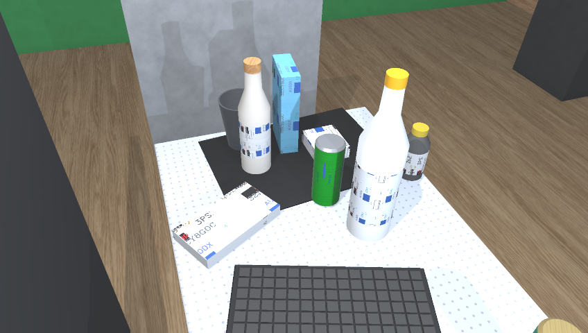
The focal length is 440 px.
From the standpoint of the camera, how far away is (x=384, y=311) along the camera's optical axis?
2.078ft

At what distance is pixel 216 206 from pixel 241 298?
18.7 centimetres

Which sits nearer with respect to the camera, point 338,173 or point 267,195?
point 338,173

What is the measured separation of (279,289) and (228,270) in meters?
0.10

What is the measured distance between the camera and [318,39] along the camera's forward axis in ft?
4.26

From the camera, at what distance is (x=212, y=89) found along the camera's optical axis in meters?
1.28

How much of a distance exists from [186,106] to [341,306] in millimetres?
848

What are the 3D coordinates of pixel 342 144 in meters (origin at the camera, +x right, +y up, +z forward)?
(0.082, 0.037, 0.738)

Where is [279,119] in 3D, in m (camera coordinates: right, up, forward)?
(-0.029, 0.095, 0.887)

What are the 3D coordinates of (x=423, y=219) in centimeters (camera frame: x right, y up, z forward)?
(23.5, -9.6, 79.8)

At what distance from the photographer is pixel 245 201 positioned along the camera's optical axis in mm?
784

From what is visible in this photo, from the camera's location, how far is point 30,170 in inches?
27.47

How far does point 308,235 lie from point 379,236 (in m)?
0.12

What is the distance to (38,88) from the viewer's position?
240.4cm

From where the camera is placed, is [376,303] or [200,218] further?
[200,218]

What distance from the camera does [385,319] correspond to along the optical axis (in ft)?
2.05

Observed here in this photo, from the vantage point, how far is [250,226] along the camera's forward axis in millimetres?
739

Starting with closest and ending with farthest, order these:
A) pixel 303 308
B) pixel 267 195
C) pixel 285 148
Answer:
pixel 303 308
pixel 267 195
pixel 285 148

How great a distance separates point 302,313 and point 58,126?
194.6 centimetres

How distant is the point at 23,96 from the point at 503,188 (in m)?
1.78

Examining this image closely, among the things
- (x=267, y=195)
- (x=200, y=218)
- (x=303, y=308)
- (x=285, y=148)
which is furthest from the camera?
(x=285, y=148)

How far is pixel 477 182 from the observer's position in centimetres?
190.6
